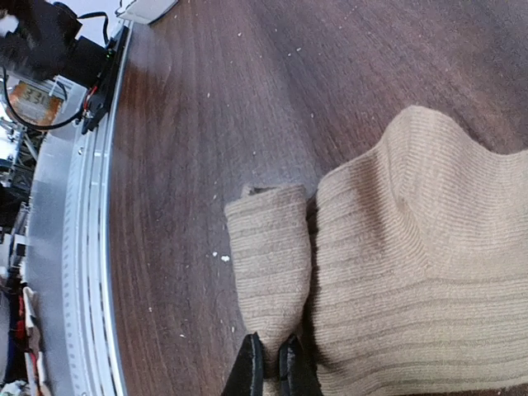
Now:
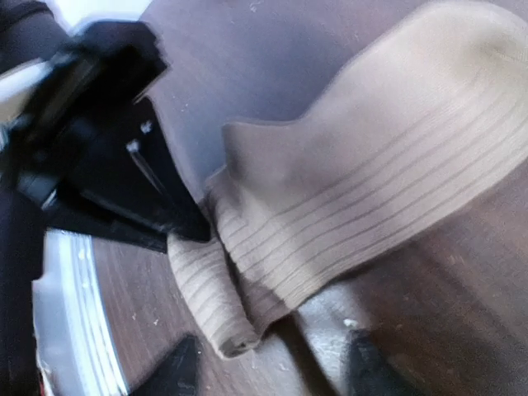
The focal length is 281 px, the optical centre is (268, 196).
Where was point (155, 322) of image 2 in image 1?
[182, 335]
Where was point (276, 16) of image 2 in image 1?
out of view
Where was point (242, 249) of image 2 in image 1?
[365, 331]
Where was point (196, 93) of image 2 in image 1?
[316, 39]
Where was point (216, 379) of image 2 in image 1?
out of view
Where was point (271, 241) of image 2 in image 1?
[415, 339]
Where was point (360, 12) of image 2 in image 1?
out of view
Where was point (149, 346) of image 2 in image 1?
[164, 355]
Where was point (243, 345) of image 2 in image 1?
out of view
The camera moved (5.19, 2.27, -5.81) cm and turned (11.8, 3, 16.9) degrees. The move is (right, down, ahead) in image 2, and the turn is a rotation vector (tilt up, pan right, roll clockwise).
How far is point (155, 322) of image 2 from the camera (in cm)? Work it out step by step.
Match in image 1: (182, 335)
Lens distortion: too large to triangulate
Depth ≈ 16.8 cm
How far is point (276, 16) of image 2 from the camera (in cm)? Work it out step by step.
Match in image 1: out of view, so can't triangulate
Depth ≈ 16.8 cm
